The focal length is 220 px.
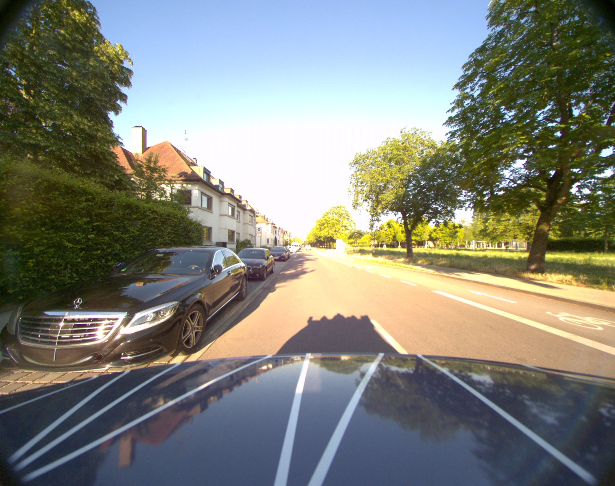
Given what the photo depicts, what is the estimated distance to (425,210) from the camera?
51.7 ft

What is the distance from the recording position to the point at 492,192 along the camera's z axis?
893cm

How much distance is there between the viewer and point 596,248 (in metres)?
29.4

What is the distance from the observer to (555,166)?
669cm

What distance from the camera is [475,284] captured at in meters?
7.85

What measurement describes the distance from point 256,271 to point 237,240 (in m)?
19.8

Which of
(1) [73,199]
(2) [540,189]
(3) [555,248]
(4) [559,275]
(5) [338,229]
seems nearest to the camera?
(1) [73,199]

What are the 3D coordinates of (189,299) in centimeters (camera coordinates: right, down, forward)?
(-173, 79, 314)

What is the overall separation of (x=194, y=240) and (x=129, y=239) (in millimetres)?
4255

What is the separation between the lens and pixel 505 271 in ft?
31.4

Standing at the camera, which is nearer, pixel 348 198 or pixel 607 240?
pixel 348 198

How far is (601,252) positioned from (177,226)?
4225 cm

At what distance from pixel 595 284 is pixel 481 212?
4.19 meters

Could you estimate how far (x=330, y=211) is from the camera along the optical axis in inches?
2228

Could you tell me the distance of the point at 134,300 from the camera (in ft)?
9.21

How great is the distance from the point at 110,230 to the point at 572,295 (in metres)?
13.3

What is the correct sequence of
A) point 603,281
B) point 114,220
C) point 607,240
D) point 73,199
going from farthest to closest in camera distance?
point 607,240 > point 603,281 > point 114,220 > point 73,199

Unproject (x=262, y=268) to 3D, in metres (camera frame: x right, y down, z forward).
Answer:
(-2.03, 1.03, 9.57)

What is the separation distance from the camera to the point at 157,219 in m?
8.60

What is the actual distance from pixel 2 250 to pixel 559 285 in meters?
14.6

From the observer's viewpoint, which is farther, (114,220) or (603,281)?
(603,281)

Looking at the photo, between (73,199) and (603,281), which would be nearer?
(73,199)

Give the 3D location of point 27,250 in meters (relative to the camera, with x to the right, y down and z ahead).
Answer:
(-5.80, 0.09, 4.45)
